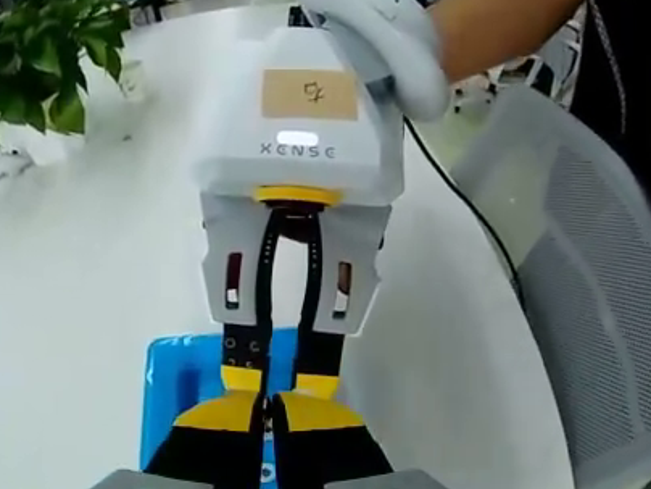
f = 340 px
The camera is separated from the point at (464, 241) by 14.2 inches.
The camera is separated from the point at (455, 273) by 13.1 inches.
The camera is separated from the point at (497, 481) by 7.9 inches.
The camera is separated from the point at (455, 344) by 11.1 inches.
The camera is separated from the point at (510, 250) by 15.1 inches.
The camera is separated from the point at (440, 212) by 15.4 inches.
